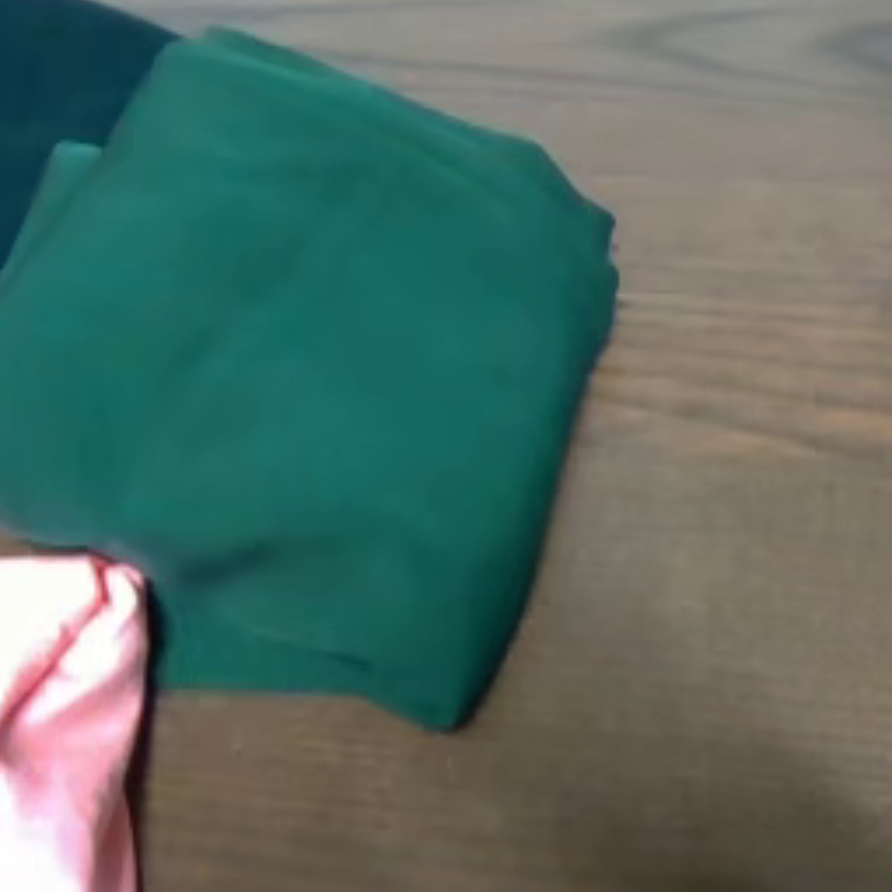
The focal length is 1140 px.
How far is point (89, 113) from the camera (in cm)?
37.0
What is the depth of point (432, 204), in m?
0.282
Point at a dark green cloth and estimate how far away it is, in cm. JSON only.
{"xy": [253, 393], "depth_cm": 23.8}
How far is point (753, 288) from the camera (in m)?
0.362
